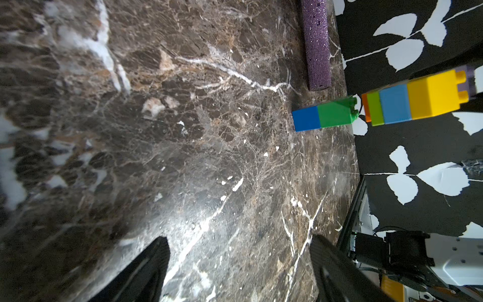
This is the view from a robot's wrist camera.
Measured against the claw, the blue-and-green stem at (321, 117) lies right.
Only counting the approach direction, the blue-and-green stem at (321, 117) is forward of the fingertip plane by 17.3 cm.
The TCP, moving up or down in the tool frame to center on the blue-and-green stem at (321, 117), needs to go 1.3 cm up.
